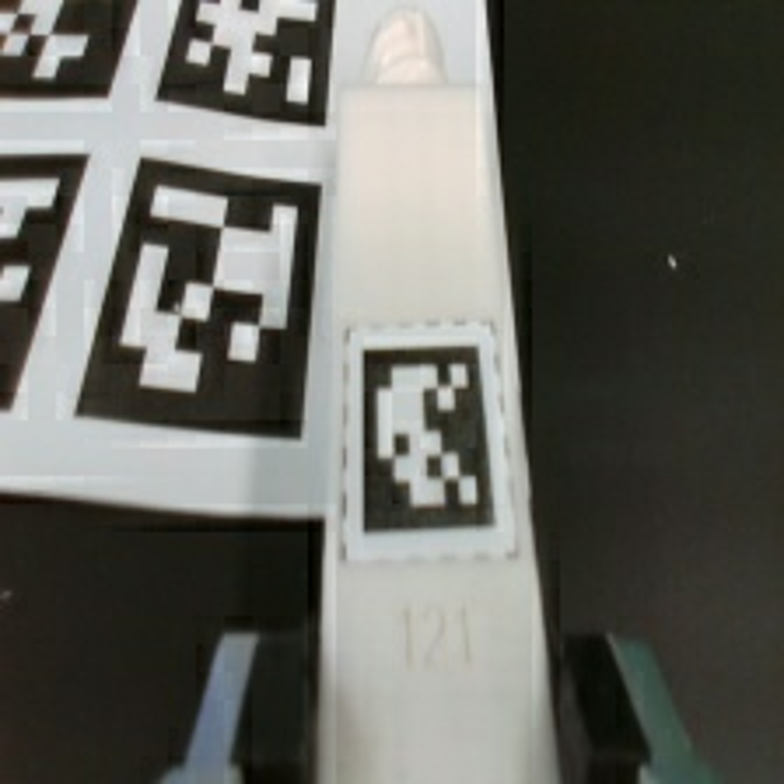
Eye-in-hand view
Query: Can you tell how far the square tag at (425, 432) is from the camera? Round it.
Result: About 9 cm
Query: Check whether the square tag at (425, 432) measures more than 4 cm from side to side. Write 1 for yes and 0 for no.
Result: 0
